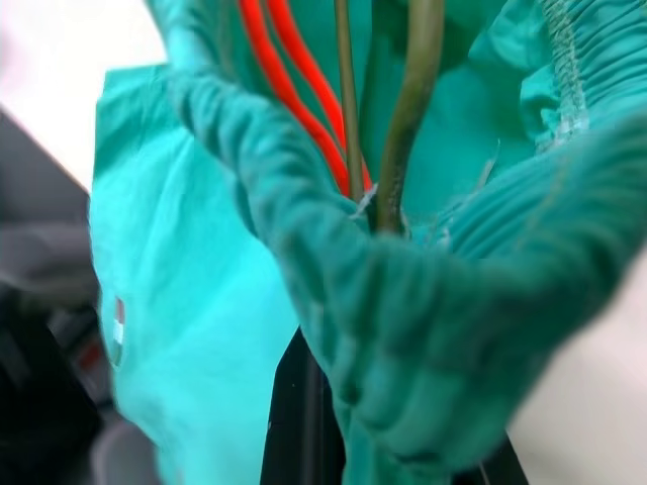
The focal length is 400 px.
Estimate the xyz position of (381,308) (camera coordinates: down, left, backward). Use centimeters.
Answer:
(1.0, -1.0, -6.3)

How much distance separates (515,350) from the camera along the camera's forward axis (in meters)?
0.07

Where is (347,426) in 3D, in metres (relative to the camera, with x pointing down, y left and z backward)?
(0.030, -0.004, -0.065)

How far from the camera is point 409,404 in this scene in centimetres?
6.4

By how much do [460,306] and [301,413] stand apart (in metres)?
0.03

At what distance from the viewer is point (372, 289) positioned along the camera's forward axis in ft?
0.21

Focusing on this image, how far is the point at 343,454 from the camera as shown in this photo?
0.200 feet

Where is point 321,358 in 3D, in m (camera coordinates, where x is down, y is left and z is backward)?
(0.020, 0.000, -0.068)

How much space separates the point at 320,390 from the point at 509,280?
0.04 meters

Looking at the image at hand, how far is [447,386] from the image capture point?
0.06m

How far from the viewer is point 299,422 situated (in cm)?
6.1

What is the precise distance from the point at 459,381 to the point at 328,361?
22 millimetres

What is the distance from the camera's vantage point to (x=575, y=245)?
7.2 centimetres

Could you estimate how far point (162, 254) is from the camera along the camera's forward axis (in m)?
0.18

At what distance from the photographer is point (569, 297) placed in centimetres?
7.0

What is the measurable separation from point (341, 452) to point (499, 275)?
0.04m
